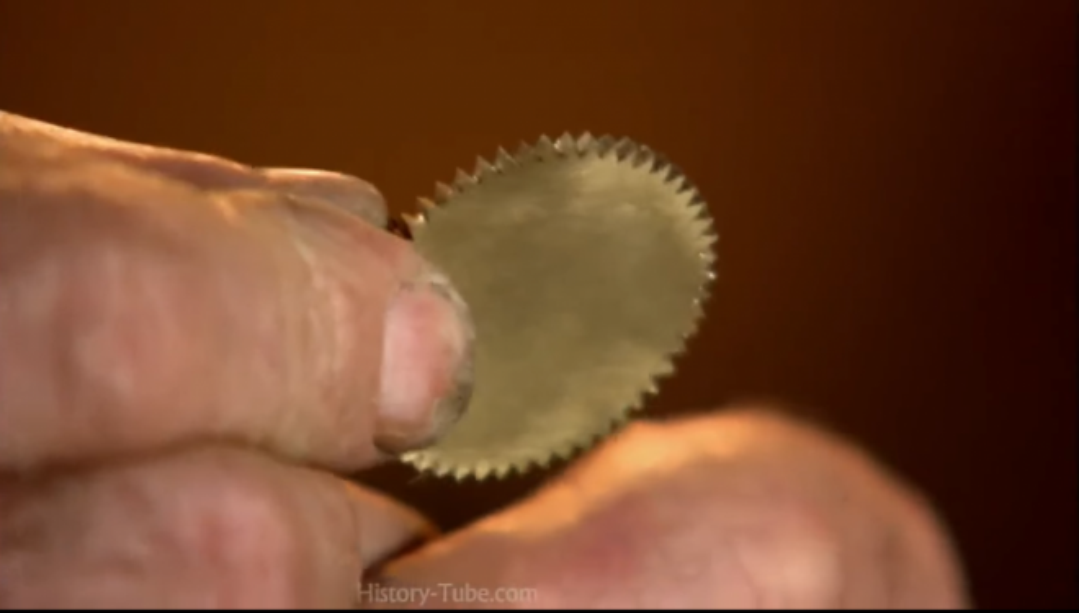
Between the spot at (909,141) and the spot at (15,440), the one closer to the camera is the spot at (15,440).
The range from the camera to the gear is 4.9 inches.
The Euclidean distance from the gear at (563,295) to the spot at (909,141) measures 1.7 inches.
